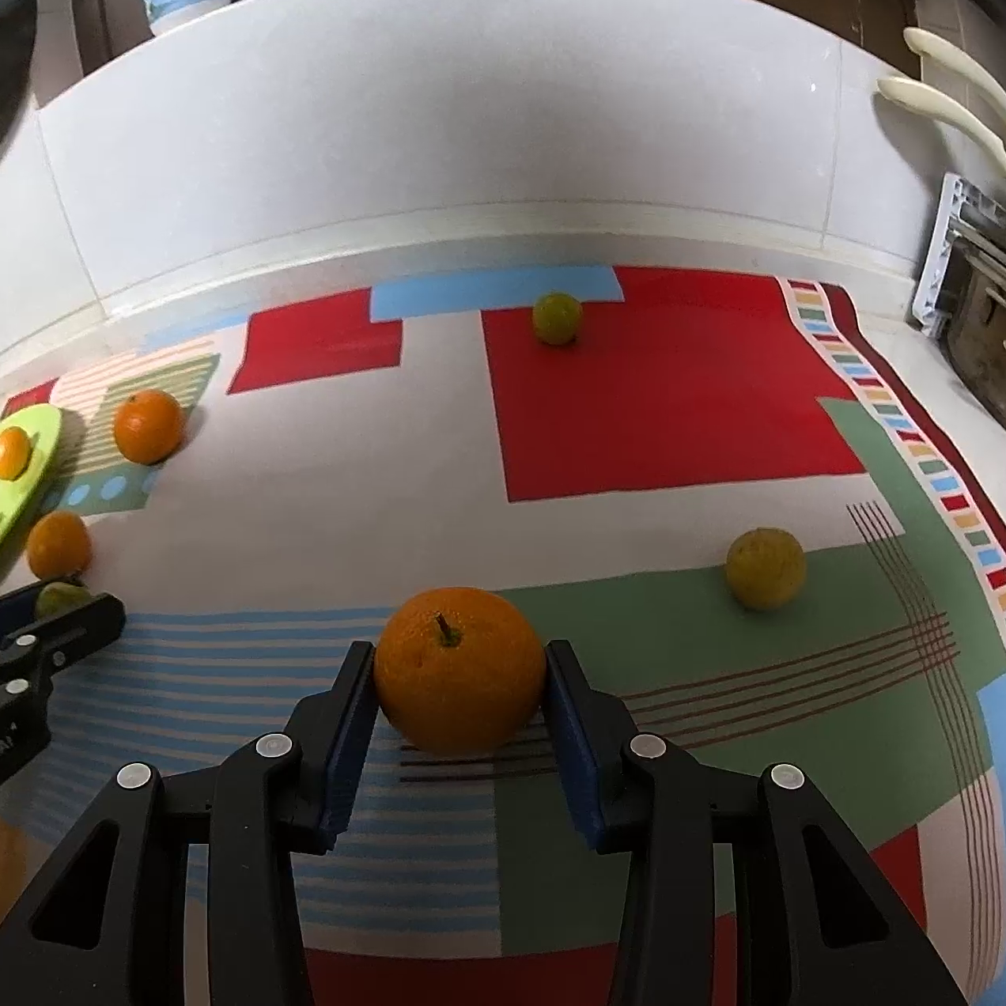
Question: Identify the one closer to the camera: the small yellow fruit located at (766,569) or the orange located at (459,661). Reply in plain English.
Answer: Closer: the orange

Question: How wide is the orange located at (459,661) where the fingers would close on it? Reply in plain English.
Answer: Probably around 1.5 inches.

